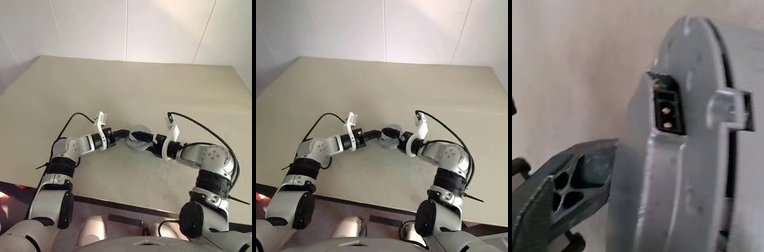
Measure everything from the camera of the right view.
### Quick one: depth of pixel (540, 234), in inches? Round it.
Roughly 3 inches

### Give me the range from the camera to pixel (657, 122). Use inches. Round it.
Roughly 3 inches

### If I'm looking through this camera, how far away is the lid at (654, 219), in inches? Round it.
Roughly 3 inches

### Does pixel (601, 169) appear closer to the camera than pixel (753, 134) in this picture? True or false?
False

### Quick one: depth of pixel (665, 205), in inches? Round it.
Roughly 3 inches

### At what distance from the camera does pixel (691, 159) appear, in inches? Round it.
Roughly 3 inches

